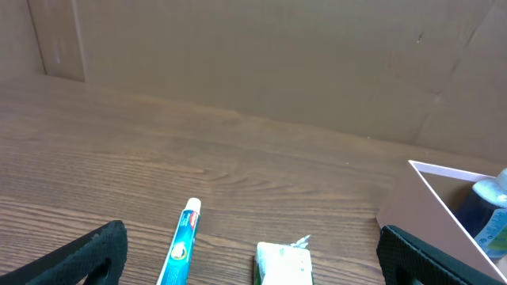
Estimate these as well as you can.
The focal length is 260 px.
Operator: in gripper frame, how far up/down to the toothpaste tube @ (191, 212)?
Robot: 12.8 cm down.
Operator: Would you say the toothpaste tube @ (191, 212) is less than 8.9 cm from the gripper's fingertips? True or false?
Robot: False.
